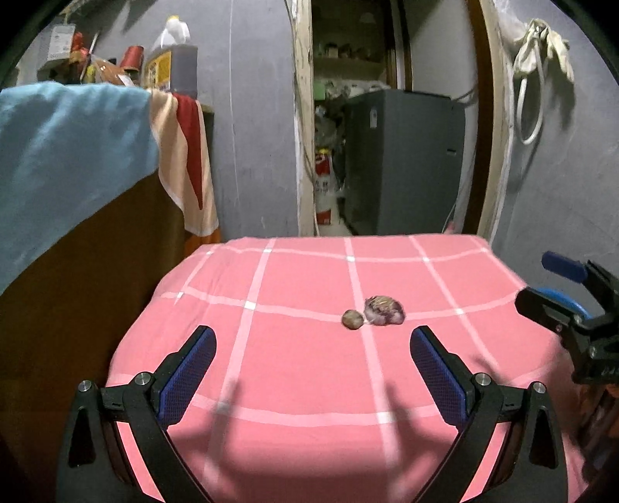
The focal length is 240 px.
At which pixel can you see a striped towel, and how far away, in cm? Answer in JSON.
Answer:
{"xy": [190, 163], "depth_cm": 35.1}

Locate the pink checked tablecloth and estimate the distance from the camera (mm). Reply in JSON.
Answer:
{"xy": [294, 372], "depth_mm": 161}

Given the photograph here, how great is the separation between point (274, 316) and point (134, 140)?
251 mm

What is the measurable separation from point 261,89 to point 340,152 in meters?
1.052

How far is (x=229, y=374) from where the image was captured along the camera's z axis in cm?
15.0

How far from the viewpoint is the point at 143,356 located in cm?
14.2

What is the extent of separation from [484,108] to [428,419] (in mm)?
1009

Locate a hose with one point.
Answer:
(541, 96)

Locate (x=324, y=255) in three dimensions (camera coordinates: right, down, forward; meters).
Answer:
(0.017, -0.007, 0.304)

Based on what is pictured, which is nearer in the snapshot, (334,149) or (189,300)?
(189,300)

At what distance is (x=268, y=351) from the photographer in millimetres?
174

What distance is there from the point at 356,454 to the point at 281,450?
45 mm

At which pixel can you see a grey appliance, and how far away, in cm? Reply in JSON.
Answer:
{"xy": [402, 159], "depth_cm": 93.1}

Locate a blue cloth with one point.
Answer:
(66, 155)

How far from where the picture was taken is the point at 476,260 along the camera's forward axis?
0.275 metres

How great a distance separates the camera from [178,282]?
22.6 cm

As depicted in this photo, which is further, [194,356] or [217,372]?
[217,372]

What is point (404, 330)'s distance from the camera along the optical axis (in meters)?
0.199

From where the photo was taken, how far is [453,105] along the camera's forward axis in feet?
2.669

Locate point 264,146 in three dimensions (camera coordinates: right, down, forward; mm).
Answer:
(-116, -288, 541)

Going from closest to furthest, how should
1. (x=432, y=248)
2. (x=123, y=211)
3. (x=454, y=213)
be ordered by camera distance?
(x=123, y=211) < (x=432, y=248) < (x=454, y=213)

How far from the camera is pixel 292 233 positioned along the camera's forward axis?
2.228ft
